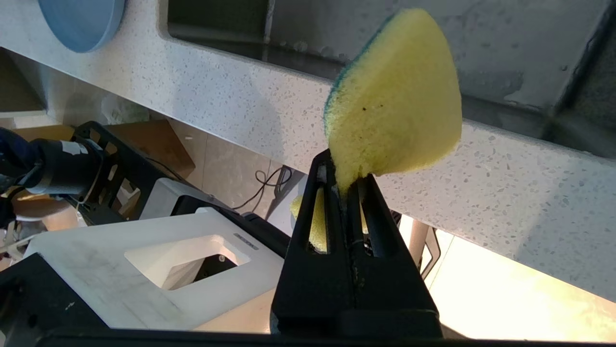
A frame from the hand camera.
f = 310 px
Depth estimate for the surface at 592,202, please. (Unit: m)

0.233 meters

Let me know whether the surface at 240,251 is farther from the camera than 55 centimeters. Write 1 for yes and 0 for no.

0

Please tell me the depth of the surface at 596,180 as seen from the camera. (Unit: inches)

9.0 inches

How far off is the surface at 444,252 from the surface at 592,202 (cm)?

99.3 centimeters

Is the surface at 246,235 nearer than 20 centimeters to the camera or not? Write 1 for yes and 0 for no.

0

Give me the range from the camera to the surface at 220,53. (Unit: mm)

367 millimeters

